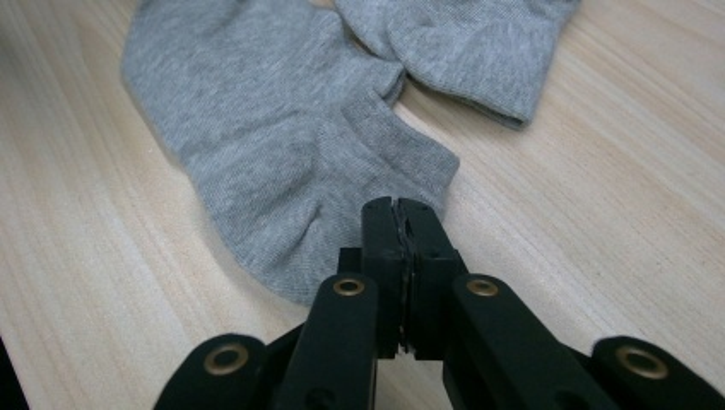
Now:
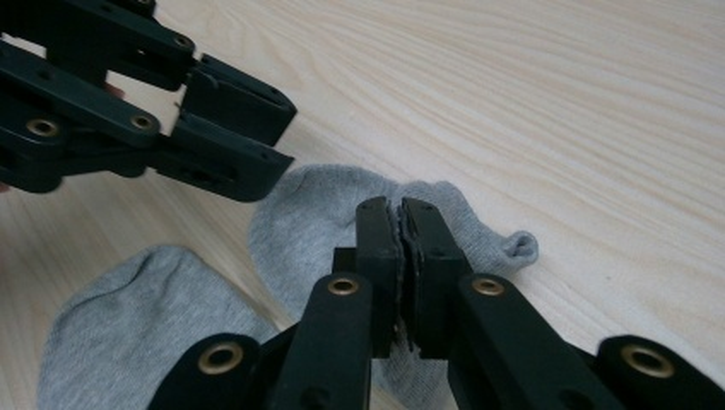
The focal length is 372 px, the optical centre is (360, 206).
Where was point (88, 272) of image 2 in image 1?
out of view
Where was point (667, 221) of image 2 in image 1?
out of view
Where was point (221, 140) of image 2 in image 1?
moved
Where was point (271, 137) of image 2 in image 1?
moved
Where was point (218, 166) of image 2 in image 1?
moved
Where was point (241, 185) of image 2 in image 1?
moved
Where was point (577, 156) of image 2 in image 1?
out of view
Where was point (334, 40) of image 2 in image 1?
out of view
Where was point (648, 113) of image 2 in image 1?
out of view
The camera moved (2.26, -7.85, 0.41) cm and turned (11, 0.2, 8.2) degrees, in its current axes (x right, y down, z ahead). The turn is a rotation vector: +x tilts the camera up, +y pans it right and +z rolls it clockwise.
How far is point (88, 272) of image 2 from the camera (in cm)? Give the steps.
In image 1: out of view, so can't triangulate
Depth by eye ≈ 17.0 cm
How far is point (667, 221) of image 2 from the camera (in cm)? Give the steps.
In image 1: out of view, so can't triangulate
Depth by eye ≈ 15.9 cm
